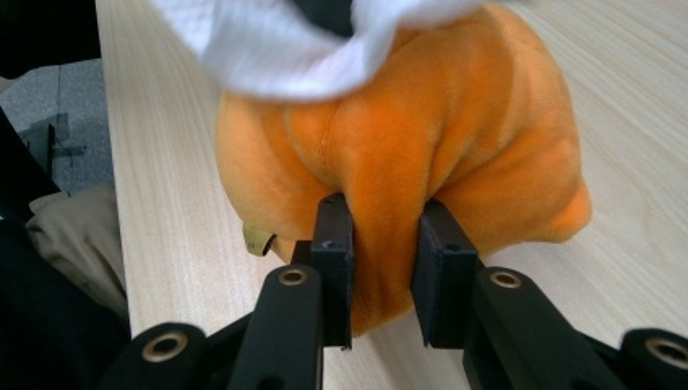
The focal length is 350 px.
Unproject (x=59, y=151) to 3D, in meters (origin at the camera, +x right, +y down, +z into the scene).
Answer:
(-0.949, -0.148, 1.168)

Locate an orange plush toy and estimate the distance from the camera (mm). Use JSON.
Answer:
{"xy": [421, 138], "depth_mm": 80}

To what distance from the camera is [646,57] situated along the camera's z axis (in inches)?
9.13

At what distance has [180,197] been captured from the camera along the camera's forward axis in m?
0.199

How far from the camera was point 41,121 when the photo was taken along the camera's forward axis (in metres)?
1.248

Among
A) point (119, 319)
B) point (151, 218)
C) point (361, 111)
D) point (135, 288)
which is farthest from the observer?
point (119, 319)

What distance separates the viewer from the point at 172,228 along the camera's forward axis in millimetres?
189

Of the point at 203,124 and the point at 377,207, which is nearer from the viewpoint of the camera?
the point at 377,207

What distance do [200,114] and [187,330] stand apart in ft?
0.662

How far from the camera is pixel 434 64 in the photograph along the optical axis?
79 mm

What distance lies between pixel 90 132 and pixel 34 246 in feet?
3.736

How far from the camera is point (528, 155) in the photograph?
0.294ft

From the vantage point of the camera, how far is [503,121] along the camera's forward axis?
0.084m

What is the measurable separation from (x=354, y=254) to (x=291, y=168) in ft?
0.092

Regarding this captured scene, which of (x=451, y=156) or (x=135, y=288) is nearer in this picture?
(x=451, y=156)

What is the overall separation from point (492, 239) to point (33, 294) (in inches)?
11.26

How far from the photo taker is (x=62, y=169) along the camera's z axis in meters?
1.126

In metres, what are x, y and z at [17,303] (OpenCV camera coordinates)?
(-0.209, 0.069, 0.225)
